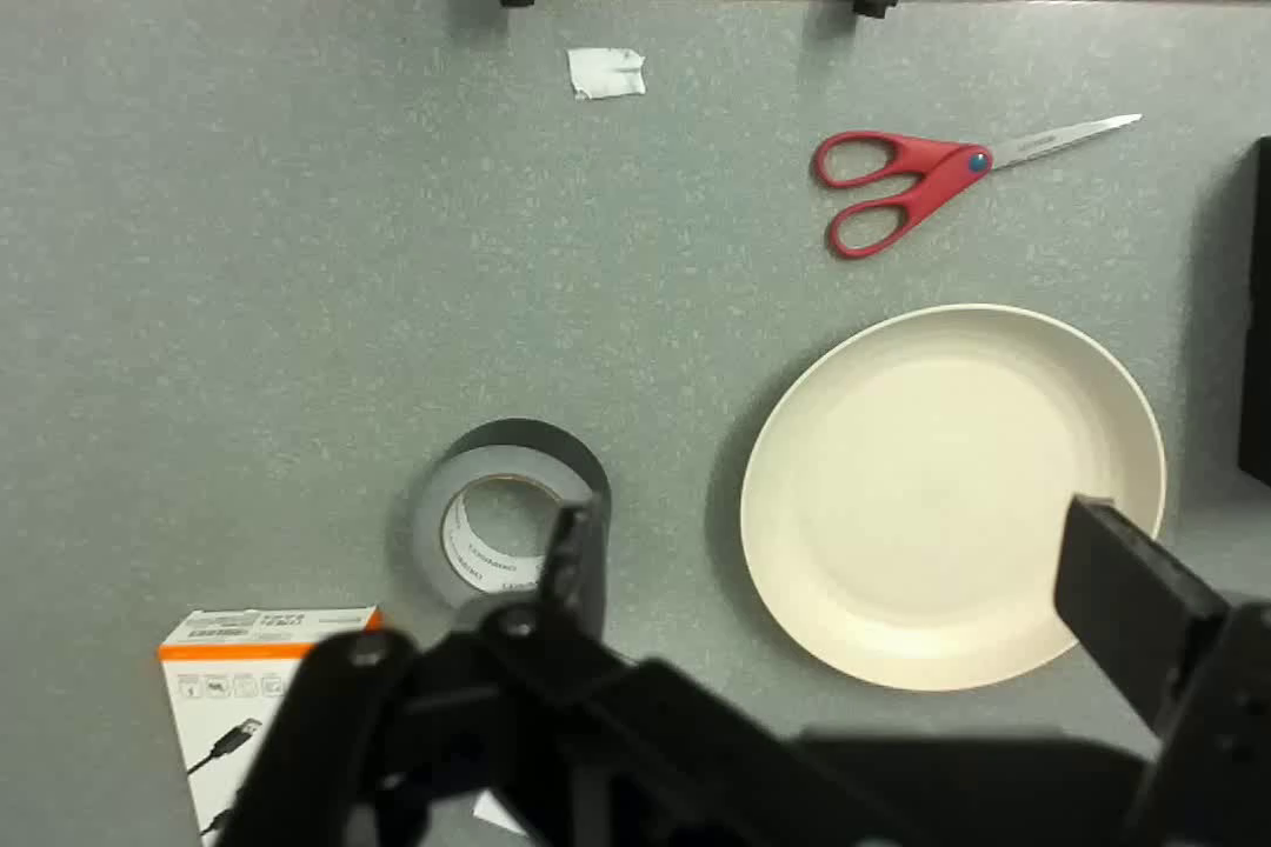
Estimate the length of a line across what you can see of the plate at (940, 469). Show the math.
True size ≈ 25.5 cm
Edges: (821, 662), (1074, 327)
Apparent size = sqrt((1074 - 821)^2 + (662 - 327)^2) = 420 px
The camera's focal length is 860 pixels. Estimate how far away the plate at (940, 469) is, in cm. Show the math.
Depth = focal length * true size / apparent size = 860 * 25.5 / 420 = 52.2 cm
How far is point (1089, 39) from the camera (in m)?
0.469
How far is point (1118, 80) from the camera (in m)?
0.475
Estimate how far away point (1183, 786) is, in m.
0.078
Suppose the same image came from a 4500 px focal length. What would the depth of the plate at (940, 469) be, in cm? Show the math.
Depth = focal length * true size / apparent size = 4500 * 25.5 / 420 = 273.2 cm
